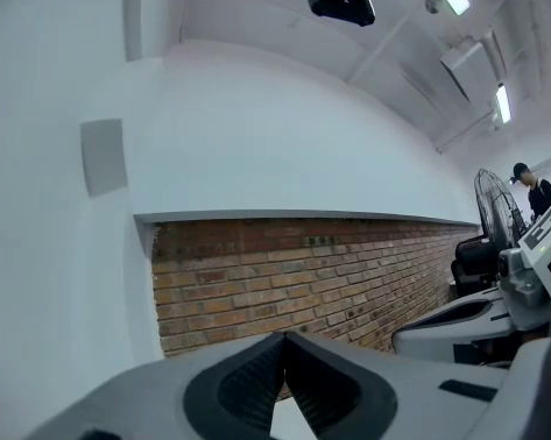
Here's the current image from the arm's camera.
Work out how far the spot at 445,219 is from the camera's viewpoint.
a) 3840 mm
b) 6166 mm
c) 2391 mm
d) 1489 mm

d)

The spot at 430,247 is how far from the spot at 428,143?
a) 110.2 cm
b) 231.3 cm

b)

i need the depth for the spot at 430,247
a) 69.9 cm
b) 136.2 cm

b)

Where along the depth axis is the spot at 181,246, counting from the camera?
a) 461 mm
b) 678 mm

b)

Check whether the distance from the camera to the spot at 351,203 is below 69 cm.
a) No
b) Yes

a)

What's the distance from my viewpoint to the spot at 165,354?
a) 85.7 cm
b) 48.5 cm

b)

